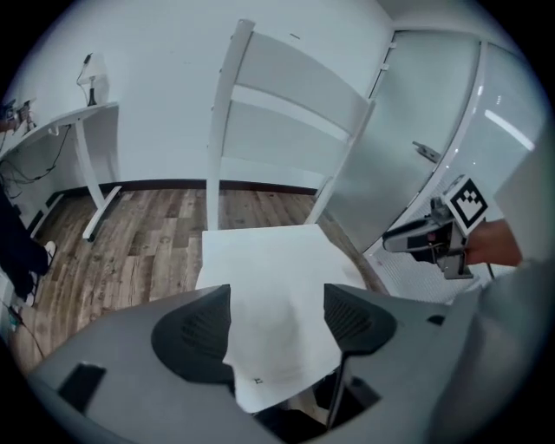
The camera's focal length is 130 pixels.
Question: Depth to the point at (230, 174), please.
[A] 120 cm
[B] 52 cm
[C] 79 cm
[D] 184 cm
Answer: A

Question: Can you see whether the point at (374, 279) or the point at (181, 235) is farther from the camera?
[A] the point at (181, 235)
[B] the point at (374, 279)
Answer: B

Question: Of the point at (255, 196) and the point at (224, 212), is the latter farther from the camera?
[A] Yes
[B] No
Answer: B

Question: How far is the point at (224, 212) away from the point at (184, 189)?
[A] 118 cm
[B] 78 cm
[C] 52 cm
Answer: C

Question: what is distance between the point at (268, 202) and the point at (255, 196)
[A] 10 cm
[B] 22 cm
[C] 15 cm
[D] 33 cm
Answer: C

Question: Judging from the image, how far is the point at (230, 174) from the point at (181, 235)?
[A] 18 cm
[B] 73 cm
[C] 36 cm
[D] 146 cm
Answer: B

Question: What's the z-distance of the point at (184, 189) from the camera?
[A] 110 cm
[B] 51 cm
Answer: A

